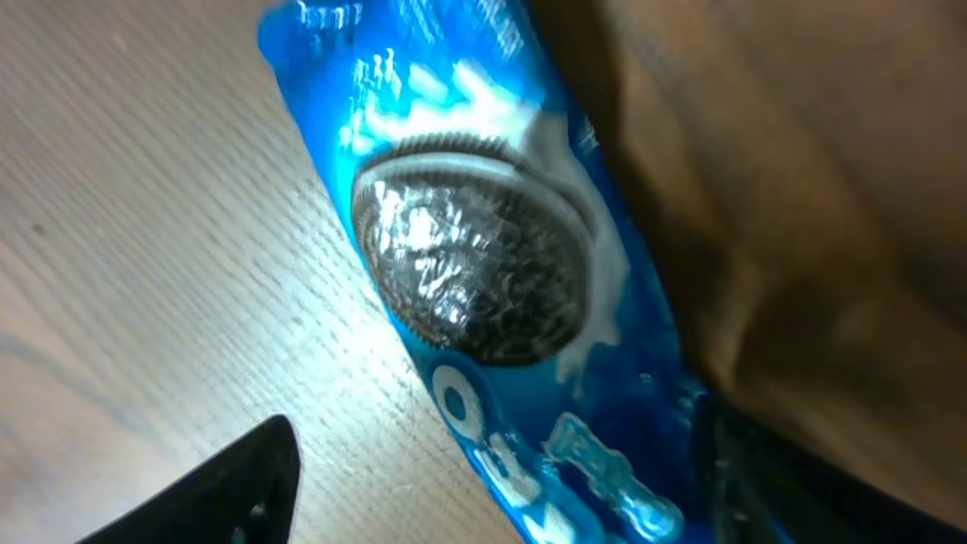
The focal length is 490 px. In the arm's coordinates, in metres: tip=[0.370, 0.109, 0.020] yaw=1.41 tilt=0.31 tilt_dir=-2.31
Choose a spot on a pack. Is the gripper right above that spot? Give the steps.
Pack: at (499, 302)
Going straight down, the gripper lands at: (479, 447)
Offset right in the image ≈ 0.003 m
Offset up in the image ≈ 0.030 m
Image right, in the arm's axes = (cos(yaw), sin(yaw)) = (cos(1.41), sin(1.41)) = (0.160, 0.987)
Image up, in the arm's axes = (-sin(yaw), cos(yaw)) = (-0.987, 0.160)
Move = offset right × image right + offset up × image up = 0.003 × (0.160, 0.987) + 0.030 × (-0.987, 0.160) = (-0.029, 0.008) m
Target = tip + move = (0.370, 0.109) + (-0.029, 0.008) = (0.341, 0.117) m
Length of the move = √((-0.029)² + 0.008²) = 0.030 m
Lined up (within 0.02 m)? 0.030 ≥ 0.02, so no
